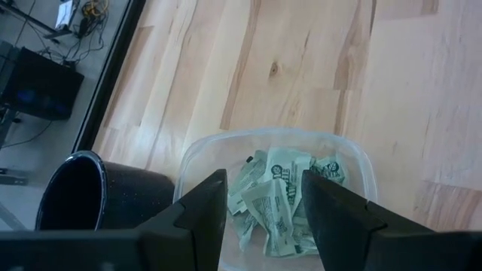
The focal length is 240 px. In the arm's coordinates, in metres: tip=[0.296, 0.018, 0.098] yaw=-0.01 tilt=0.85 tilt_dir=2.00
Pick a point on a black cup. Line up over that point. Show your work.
Black cup: pixel (104, 195)
Going straight down, the gripper lands at: (311, 206)
Offset right in the image: about -0.135 m
Offset up in the image: about 0.007 m
Image right, in the arm's axes = (cos(yaw), sin(yaw)) = (cos(-0.01), sin(-0.01)) = (1.000, -0.010)
Image up, in the arm's axes = (-sin(yaw), cos(yaw)) = (0.010, 1.000)
Move = offset right * image right + offset up * image up = -0.135 * (1.000, -0.010) + 0.007 * (0.010, 1.000) = (-0.135, 0.008) m
Target = tip + move = (0.296, 0.018) + (-0.135, 0.008) = (0.161, 0.026) m
Length of the move = sqrt((-0.135)^2 + 0.008^2) = 0.135 m
Lined up already (within 0.02 m)? 0.135 >= 0.02, so no
